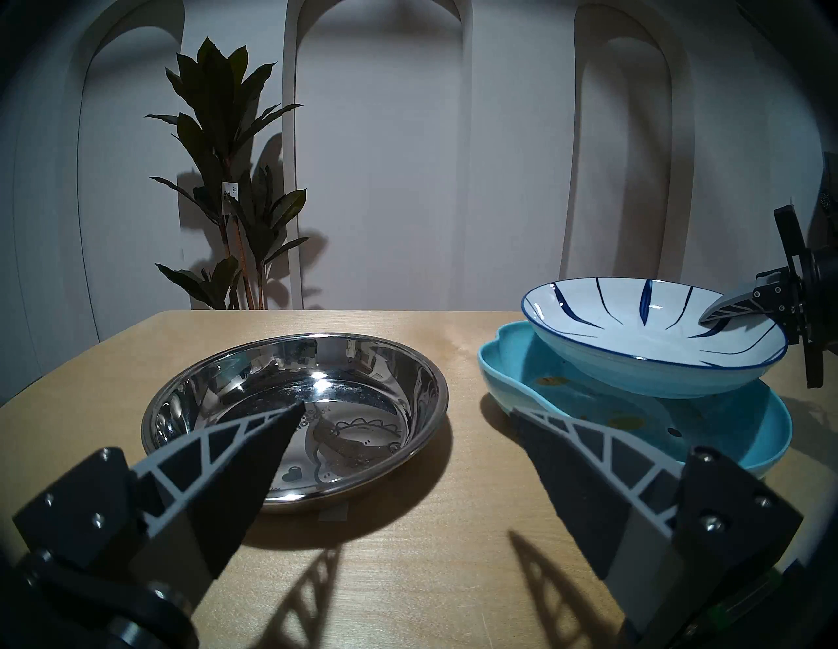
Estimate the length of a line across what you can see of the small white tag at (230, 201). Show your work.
Actual size ≈ 12.9 cm
Endpoints: (230, 182), (230, 216)
Size in the image = 216 − 182 = 34 px
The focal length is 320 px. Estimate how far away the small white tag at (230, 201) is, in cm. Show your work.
Depth = focal length × actual size ÷ size in the image = 320 × 12.9 ÷ 34 = 121.4 cm
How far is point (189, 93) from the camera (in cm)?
89.5
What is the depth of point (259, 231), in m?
1.251
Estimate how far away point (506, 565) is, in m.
0.135
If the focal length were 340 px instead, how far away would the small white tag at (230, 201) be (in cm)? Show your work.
Depth = focal length × actual size ÷ size in the image = 340 × 12.9 ÷ 34 = 129.0 cm
